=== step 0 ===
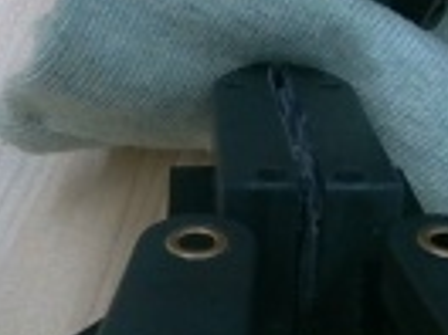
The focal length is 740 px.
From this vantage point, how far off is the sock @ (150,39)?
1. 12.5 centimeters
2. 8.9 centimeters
2
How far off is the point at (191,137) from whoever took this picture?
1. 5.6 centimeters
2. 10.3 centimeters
2
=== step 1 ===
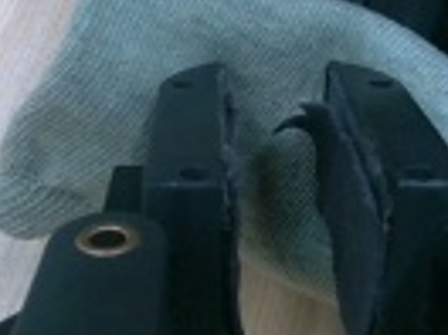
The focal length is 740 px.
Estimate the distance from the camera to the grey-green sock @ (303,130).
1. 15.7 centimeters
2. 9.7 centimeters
2
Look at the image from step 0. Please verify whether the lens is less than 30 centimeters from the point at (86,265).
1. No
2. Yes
2
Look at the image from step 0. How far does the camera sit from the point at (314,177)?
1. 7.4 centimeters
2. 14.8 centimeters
1
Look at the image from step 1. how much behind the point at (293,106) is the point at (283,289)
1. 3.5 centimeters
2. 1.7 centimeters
1
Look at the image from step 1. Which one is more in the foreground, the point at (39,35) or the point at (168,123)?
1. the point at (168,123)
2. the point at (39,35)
1
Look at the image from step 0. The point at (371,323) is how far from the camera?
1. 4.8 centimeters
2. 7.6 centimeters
2
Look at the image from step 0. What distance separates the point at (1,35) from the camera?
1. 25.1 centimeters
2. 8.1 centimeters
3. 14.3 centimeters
3
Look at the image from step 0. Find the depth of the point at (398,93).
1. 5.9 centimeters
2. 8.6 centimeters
2
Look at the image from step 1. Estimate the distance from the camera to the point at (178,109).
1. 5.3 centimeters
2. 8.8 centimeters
2
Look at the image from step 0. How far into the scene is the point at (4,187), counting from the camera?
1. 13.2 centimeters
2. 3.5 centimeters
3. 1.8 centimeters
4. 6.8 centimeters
1
